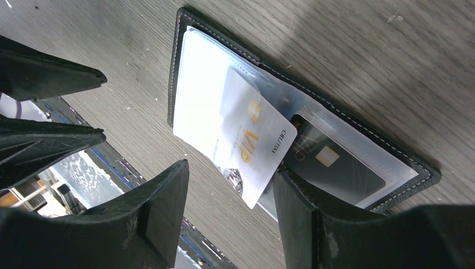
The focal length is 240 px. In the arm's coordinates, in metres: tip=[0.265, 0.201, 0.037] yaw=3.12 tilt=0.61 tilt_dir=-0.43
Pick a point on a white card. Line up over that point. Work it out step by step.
White card: pixel (246, 139)
Spot straight below the gripper: (238, 157)
Offset right in the picture ≈ 0.005 m
Offset up in the picture ≈ 0.016 m
Picture right, in the arm's axes = (cos(yaw), sin(yaw)) = (cos(3.12), sin(3.12)) = (-1.000, 0.022)
Picture up, in the arm's axes = (-sin(yaw), cos(yaw)) = (-0.022, -1.000)
Move = offset right * picture right + offset up * picture up = 0.005 * (-1.000, 0.022) + 0.016 * (-0.022, -1.000) = (-0.005, -0.016) m
New position = tip + move = (0.265, 0.201) + (-0.005, -0.016) = (0.260, 0.185) m
Length of the move = sqrt((-0.005)^2 + (-0.016)^2) = 0.017 m
Lined up before the move (within 0.02 m)? 0.017 < 0.02, so yes
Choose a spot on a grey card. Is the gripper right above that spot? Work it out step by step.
Grey card: pixel (335, 165)
Spot straight below the gripper: (238, 157)
Offset right in the picture ≈ 0.056 m
Offset up in the picture ≈ 0.017 m (measured parallel to the ground, though from here the point appears below the landing spot)
Picture right, in the arm's axes = (cos(yaw), sin(yaw)) = (cos(3.12), sin(3.12)) = (-1.000, 0.022)
Picture up, in the arm's axes = (-sin(yaw), cos(yaw)) = (-0.022, -1.000)
Move = offset right * picture right + offset up * picture up = 0.056 * (-1.000, 0.022) + 0.017 * (-0.022, -1.000) = (-0.056, -0.016) m
New position = tip + move = (0.265, 0.201) + (-0.056, -0.016) = (0.209, 0.185) m
Length of the move = sqrt((-0.056)^2 + (-0.016)^2) = 0.058 m
Lined up (within 0.02 m)? 0.058 >= 0.02, so no
